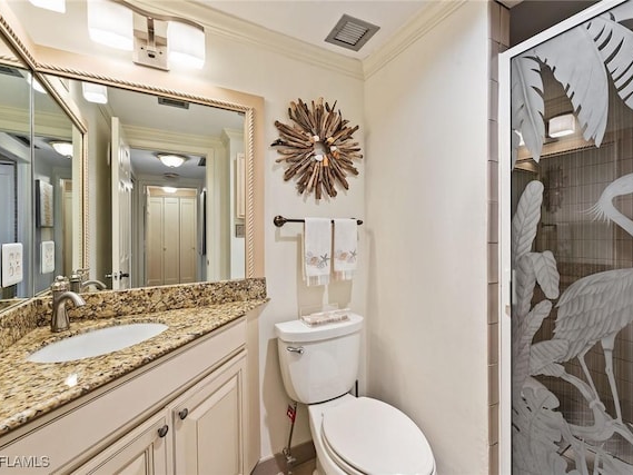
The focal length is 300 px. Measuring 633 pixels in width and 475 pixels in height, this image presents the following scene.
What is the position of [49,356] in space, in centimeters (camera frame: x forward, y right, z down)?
(102, -87, 39)

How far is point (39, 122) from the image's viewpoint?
1162 mm

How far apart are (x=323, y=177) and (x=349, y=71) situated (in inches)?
27.0

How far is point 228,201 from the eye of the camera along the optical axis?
1559 mm

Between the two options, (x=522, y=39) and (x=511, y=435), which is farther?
(x=522, y=39)

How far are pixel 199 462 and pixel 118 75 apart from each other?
1580 mm

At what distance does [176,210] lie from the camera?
1.49 meters

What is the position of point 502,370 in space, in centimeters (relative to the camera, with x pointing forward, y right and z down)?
(116, 74, 53)

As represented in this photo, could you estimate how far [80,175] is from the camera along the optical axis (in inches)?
51.1

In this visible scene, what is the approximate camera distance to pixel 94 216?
134cm

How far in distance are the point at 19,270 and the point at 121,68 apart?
89 centimetres

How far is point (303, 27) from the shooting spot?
152 centimetres

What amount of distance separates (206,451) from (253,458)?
510 millimetres

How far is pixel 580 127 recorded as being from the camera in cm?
96

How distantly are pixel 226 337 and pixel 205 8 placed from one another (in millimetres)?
1493

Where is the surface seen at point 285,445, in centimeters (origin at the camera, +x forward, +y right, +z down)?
(165, -17, 114)

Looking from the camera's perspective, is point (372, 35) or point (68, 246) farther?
point (372, 35)

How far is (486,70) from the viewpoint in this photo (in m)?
1.17

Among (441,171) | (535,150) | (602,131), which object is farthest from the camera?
(441,171)

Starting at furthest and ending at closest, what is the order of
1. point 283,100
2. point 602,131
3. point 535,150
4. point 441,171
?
point 283,100 → point 441,171 → point 535,150 → point 602,131

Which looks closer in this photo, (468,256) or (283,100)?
(468,256)

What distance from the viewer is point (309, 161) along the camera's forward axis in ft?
5.53

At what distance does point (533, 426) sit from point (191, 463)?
4.08 ft
